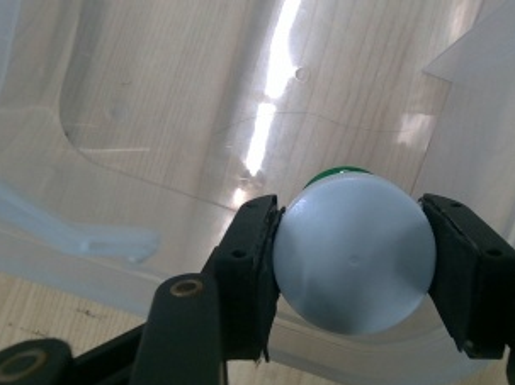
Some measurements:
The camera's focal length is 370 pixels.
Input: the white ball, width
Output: 3.8 centimeters.
